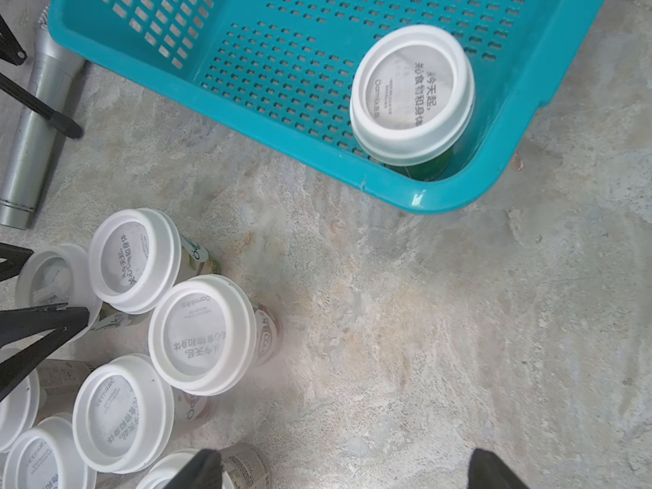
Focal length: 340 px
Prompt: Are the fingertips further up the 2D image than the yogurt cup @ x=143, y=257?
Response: no

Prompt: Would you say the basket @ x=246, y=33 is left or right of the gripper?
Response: left

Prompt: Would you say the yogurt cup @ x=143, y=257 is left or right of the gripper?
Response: left

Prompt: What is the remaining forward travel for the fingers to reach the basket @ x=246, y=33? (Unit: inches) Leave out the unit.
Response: 13.2

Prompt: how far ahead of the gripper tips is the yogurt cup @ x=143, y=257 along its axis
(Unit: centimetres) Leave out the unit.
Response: 15.3

